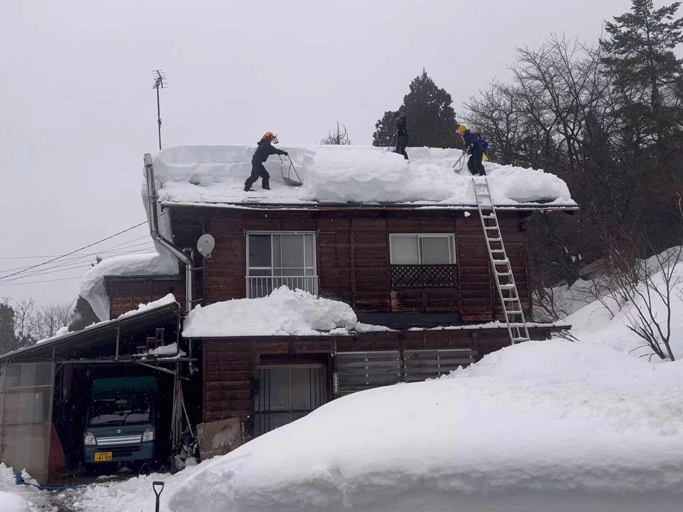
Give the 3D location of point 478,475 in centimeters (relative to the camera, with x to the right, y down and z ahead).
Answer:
(121, 195, 552)

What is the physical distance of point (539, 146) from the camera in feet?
106

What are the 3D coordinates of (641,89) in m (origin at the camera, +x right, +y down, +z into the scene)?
(14.65, -8.12, 30.47)

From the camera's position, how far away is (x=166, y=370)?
12927mm

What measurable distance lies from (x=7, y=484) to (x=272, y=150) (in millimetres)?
9277

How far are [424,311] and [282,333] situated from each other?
3.79 meters

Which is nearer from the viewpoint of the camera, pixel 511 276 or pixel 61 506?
pixel 61 506

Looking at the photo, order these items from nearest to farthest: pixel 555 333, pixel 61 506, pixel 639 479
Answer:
1. pixel 639 479
2. pixel 61 506
3. pixel 555 333

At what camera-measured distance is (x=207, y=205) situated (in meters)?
14.3

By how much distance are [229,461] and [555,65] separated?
32.0 m

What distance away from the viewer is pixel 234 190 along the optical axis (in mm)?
15654

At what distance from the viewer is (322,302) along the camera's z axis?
46.5 feet

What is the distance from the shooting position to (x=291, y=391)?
48.2 ft

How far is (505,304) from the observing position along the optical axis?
15.7 m

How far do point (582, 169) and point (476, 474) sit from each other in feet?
91.4

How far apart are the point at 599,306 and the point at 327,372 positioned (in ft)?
47.0

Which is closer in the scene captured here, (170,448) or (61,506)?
(61,506)

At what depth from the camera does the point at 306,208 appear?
14843 millimetres

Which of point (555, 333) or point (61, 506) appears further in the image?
point (555, 333)

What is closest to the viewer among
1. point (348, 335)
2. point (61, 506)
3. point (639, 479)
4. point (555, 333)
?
point (639, 479)

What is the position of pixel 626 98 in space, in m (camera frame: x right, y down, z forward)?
(13.71, -7.59, 30.03)

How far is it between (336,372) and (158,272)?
7.81m

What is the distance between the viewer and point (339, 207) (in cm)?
1502
